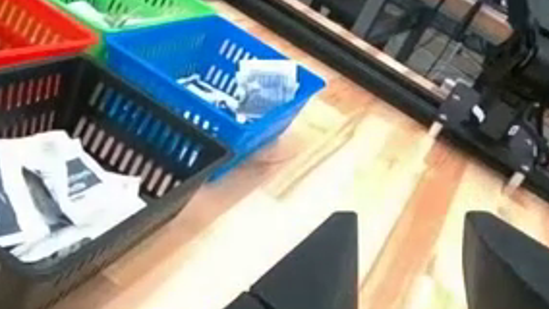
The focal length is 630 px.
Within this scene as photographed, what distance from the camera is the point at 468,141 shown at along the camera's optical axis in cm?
68.5

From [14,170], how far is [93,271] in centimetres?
6.2

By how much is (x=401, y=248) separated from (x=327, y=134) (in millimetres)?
151

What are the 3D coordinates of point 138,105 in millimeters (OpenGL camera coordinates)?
(-76, 29, -372)

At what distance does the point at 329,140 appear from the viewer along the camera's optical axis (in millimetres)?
561

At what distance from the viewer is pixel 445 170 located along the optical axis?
2.037ft

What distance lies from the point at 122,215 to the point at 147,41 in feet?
0.50

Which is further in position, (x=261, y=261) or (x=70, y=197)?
(x=261, y=261)

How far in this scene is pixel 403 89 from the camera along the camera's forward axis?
72.8 centimetres

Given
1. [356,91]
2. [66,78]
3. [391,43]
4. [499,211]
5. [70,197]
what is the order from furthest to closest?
[391,43] → [356,91] → [499,211] → [66,78] → [70,197]

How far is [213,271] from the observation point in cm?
35.4

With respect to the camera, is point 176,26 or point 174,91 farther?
point 176,26

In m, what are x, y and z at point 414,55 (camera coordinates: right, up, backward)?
(0.711, 0.502, -3.088)

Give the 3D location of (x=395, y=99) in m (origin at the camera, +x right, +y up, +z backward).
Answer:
(0.142, 0.064, -0.716)

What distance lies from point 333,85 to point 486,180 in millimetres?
194

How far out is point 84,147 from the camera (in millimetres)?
387

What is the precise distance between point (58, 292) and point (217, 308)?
8.3cm

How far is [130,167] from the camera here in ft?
1.24

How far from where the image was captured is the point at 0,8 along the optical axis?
0.42m

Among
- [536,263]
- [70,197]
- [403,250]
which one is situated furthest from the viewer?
[403,250]

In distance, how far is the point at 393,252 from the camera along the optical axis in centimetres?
44.9

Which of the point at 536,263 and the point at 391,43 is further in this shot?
the point at 391,43

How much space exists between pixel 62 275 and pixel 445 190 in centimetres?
40.6
